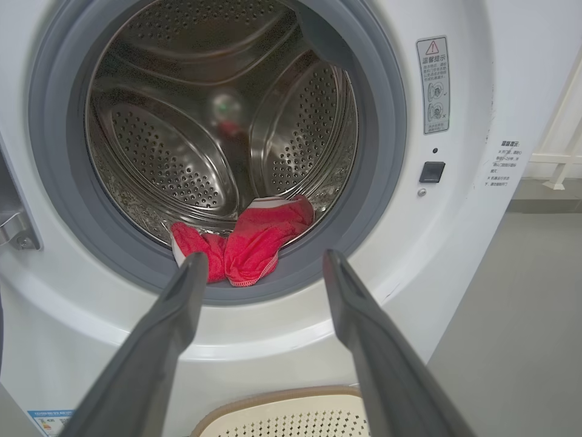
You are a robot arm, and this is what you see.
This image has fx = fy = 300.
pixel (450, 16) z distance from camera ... 254 mm
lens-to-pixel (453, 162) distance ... 322 mm
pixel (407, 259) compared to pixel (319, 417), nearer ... pixel (407, 259)
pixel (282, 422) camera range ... 438 mm
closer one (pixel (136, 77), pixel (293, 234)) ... pixel (293, 234)
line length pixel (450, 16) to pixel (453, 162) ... 133 mm
